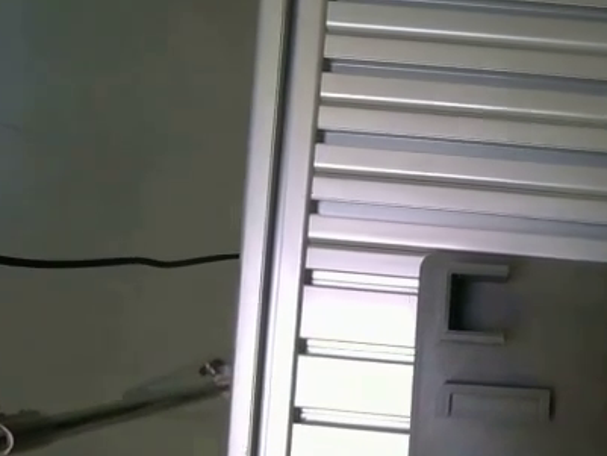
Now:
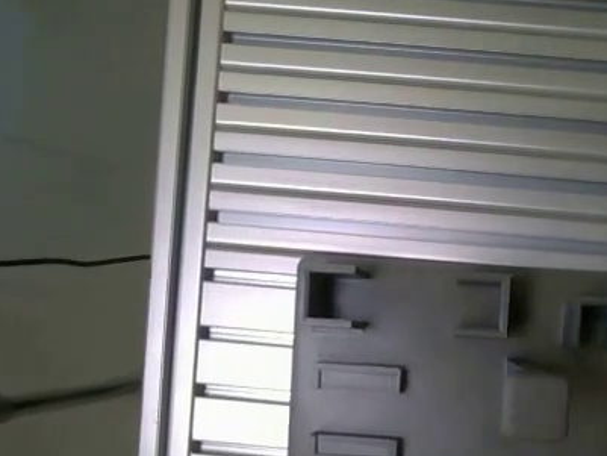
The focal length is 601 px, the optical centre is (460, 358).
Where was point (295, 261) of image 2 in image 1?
[417, 261]
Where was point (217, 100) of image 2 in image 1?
[322, 68]
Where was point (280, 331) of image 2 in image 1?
[398, 344]
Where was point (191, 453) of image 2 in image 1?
out of view
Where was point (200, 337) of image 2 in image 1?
[299, 351]
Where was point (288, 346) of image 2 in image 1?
[407, 362]
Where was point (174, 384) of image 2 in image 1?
[266, 408]
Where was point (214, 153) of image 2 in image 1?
[317, 133]
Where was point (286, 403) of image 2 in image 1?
[405, 431]
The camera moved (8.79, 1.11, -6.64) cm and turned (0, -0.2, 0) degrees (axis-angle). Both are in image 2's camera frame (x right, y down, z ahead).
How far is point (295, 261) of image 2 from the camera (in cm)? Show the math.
Same point in image 1: (417, 261)
Lens distortion: small
With the camera's turn undone = (417, 261) rotated by (0, 0.2, 0) degrees = (419, 261)
Shift in x = 419 - 295 = 124 px
Pixels from centre = 419 - 460 = -41 px
Depth = (focal length · move right - pixels from centre · move ahead) / shift = (601 · 8.79 - (-41) · (-6.64)) / 124 = (5282.79 - 272.24) / 124 = 5010.55 / 124 = 40.4 cm
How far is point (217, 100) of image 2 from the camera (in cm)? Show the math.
Same point in image 1: (322, 68)
Lens distortion: small
With the camera's turn undone = (322, 68) rotated by (0, 0.2, 0) degrees = (324, 68)
Shift in x = 324 - 217 = 107 px
Pixels from centre = 324 - 460 = -136 px
Depth = (focal length · move right - pixels from centre · move ahead) / shift = (601 · 8.79 - (-136) · (-6.64)) / 107 = (5282.79 - 903.04) / 107 = 4379.75 / 107 = 40.9 cm
